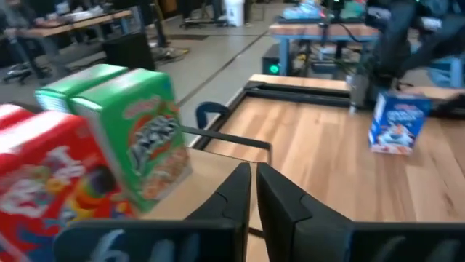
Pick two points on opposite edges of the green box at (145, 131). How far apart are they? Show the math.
Physical span ≈ 12.4 cm
Endpoints: (113, 79), (177, 183)
Apparent span = √((177 - 113)² + (183 - 79)²) = 122 px
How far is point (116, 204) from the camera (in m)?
0.197
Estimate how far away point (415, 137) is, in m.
0.452
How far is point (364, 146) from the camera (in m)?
0.516
